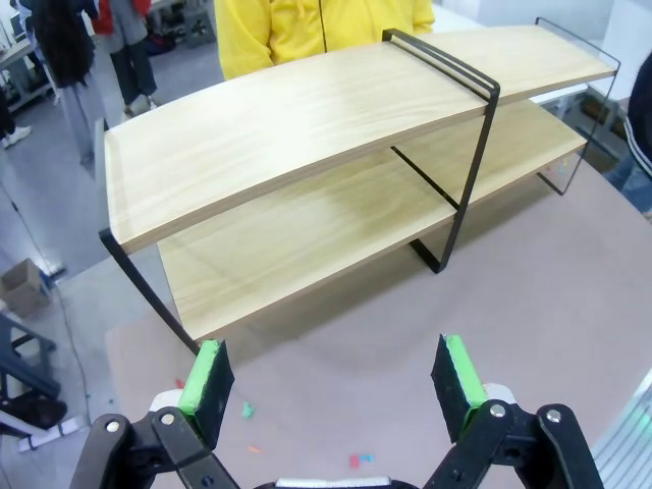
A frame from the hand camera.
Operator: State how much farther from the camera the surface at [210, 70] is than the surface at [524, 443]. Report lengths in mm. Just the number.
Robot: 3024
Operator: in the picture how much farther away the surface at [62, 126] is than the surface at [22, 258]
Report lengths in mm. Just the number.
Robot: 927
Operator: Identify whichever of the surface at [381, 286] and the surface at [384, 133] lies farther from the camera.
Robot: surface at [381, 286]
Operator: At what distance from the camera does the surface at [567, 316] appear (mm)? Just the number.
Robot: 564
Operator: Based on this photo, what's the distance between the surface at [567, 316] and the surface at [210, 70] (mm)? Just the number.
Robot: 3482
